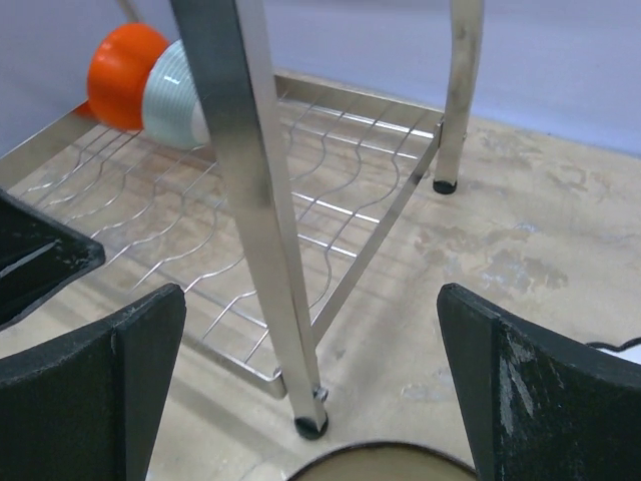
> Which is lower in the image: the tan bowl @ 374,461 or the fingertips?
the tan bowl @ 374,461
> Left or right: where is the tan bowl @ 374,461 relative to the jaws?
right
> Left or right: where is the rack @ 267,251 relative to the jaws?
left
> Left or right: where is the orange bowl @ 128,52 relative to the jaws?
left
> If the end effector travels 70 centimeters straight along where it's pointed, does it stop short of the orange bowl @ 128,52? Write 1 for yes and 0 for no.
0
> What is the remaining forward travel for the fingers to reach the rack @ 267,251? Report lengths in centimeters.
1.2
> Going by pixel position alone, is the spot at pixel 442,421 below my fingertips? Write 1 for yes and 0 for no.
1
